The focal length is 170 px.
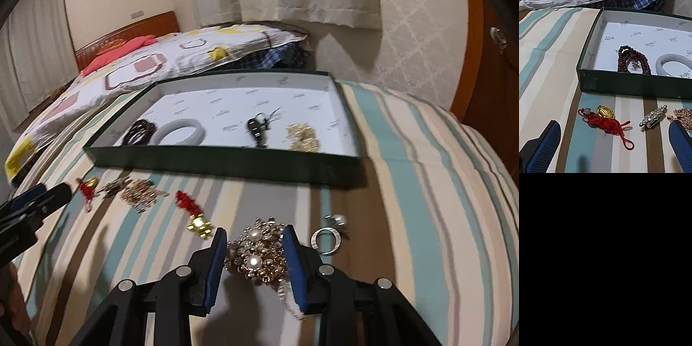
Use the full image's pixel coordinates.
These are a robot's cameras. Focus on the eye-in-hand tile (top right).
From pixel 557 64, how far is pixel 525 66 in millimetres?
52

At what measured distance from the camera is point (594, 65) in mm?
239

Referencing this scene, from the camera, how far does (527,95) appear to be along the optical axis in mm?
195

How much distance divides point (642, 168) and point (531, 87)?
161mm

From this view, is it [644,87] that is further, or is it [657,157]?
[644,87]

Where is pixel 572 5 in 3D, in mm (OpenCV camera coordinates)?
(-129, -304, 586)

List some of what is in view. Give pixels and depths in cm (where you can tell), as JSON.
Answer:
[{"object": "white bangle", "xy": [659, 66]}, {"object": "dark bead bracelet", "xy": [634, 61]}, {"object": "red cord charm", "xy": [607, 122]}, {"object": "crystal clip", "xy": [652, 118], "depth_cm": 16.7}, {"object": "rose-gold chain", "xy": [691, 120]}, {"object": "green box", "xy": [670, 90], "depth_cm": 18.7}]

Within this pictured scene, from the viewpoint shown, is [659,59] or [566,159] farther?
[659,59]

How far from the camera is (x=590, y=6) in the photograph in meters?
0.648

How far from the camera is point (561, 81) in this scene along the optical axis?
0.215 metres

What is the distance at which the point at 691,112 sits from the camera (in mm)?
178

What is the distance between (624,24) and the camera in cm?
33.8

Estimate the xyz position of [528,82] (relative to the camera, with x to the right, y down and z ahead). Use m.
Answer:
(-0.103, -0.005, 0.213)

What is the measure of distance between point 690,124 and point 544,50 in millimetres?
239

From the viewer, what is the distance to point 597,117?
0.549 feet

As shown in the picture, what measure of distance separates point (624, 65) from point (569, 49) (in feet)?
0.327

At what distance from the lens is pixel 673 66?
0.798ft

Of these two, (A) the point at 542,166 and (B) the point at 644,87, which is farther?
(B) the point at 644,87
